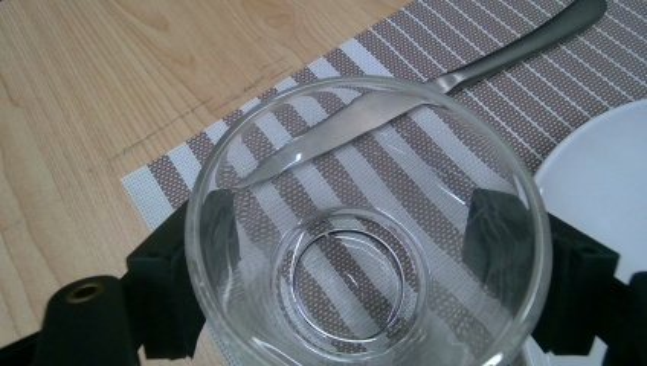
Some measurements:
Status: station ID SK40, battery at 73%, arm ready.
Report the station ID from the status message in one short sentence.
The station ID is SK40.
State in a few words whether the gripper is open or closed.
Open, around the clear container
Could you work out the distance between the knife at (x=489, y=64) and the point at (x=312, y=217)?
~127 millimetres.
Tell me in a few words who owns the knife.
Can't tell from the photo
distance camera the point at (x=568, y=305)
~66 millimetres.
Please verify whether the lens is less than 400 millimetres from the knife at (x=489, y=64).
Yes.
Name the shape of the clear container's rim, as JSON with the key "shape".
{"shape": "round"}
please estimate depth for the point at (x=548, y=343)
~70 millimetres.
